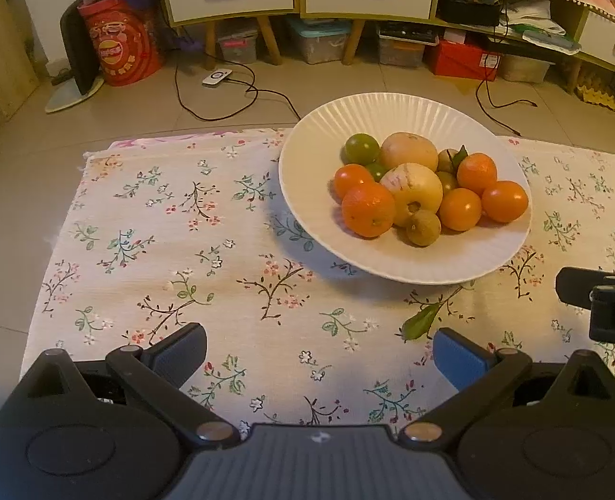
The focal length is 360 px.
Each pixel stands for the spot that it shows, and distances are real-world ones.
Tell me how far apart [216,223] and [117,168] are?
0.499 feet

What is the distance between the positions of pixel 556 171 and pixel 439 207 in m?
0.198

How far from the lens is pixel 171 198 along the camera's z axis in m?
0.306

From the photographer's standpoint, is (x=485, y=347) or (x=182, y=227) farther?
(x=182, y=227)

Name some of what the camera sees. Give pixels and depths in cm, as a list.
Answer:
- green leaf (421, 320): 24.2 cm
- fruits (419, 191): 24.6 cm
- ribbed white plate (331, 122): 30.8 cm

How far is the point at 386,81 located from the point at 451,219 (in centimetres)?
87.2

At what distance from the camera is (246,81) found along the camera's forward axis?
97.8cm

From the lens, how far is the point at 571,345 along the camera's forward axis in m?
0.217

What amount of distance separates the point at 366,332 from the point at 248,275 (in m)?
0.095

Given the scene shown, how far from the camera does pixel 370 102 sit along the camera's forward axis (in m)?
0.319

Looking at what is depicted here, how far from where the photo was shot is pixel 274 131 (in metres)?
0.356

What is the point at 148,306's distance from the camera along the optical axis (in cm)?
25.0

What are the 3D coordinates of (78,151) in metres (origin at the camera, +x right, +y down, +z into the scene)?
(-0.699, -0.294, 0.879)

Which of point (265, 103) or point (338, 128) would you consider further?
point (265, 103)

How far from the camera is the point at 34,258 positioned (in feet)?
2.266

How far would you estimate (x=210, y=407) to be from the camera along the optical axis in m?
0.213

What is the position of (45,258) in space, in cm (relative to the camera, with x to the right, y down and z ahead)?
(-64.3, 2.2, 69.1)

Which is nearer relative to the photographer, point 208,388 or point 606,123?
point 208,388
